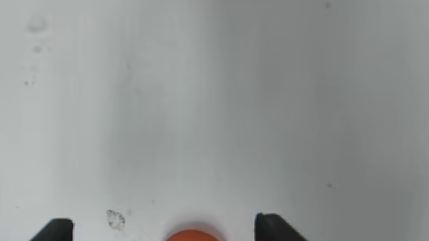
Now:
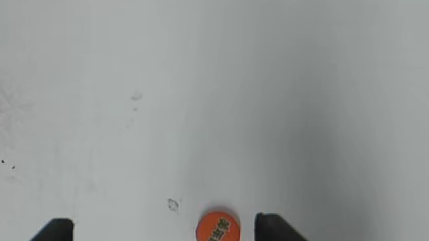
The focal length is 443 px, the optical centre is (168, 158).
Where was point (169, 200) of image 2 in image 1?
[109, 212]
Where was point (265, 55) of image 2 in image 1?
out of view
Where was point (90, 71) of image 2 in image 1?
out of view
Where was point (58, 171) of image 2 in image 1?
out of view
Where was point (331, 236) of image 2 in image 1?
out of view
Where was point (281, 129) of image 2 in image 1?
[300, 82]
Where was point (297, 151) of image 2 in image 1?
[328, 123]
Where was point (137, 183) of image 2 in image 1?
[52, 187]
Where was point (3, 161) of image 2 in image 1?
out of view
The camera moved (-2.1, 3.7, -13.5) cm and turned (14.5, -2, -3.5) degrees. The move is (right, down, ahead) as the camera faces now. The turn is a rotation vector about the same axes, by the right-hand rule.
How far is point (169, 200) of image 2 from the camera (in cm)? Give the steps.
Same point in image 1: (109, 212)
Lens distortion: small
Without the rotation = (109, 212) rotated by (-14.5, 2, 3.5) degrees = (114, 328)
Shift in y = 328 - 200 = 128 px
Pixels from centre = 328 - 158 = 170 px
Depth = (focal length * move down - pixels from centre * move ahead) / shift = (443 * 3.7 - 170 * (-13.5)) / 128 = (1639.1 - (-2295)) / 128 = 3934.1 / 128 = 30.7 cm
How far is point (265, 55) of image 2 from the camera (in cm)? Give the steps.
Same point in image 1: out of view, so can't triangulate
Depth ≈ 30.8 cm
